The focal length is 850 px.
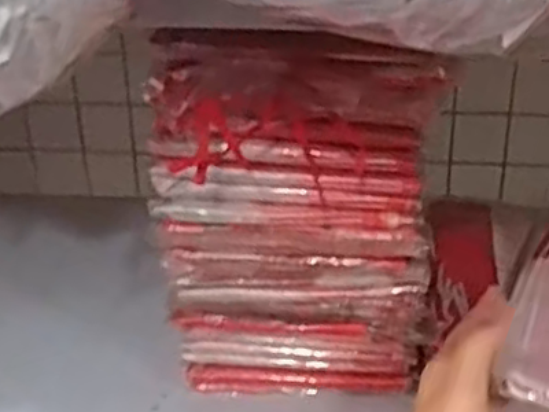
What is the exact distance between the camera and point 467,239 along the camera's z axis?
0.640 meters

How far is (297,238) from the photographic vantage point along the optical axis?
447mm

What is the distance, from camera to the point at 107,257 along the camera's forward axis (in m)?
0.701

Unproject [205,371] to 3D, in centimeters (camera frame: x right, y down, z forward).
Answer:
(-4.3, 10.5, 54.1)

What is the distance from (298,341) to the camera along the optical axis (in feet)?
1.696

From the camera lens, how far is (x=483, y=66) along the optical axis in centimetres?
73.6

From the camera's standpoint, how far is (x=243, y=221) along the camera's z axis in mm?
445

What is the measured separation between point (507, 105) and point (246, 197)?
38.4 cm

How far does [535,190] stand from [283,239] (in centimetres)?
41.6

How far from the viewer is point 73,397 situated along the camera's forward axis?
1.858ft

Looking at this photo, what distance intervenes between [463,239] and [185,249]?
0.256 metres

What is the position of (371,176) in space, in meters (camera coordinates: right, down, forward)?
(0.050, -0.015, 0.433)

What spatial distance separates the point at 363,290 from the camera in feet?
1.570

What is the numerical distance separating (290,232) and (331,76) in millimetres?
89

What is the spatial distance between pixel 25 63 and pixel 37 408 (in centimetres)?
34.0

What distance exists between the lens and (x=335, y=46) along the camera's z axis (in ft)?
1.296

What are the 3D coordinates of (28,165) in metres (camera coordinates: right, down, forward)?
(-0.241, -0.039, 0.850)
